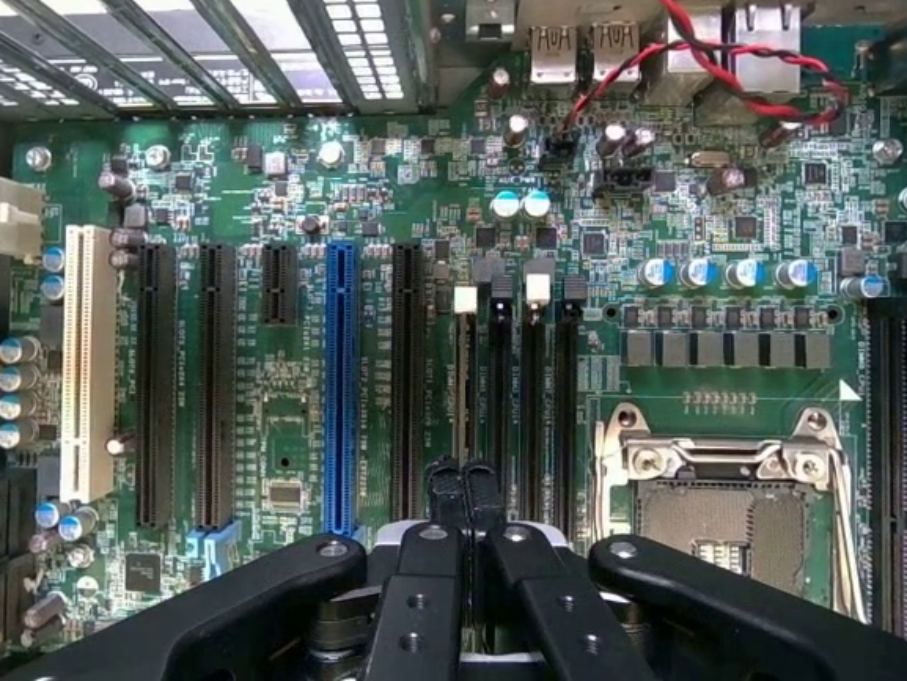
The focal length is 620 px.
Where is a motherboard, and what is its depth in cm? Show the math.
Location: (274, 315)
Edge pixels: (7, 351), (869, 322)
Size in the image = √((869 − 7)² + (351 − 322)²) = 862 px
Real size ≈ 26.9 cm
Distance from the camera = focal length × real size ÷ size in the image = 620 × 26.9 ÷ 862 = 19.3 cm
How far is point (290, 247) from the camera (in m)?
0.19
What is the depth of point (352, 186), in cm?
19.9
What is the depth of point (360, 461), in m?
0.20
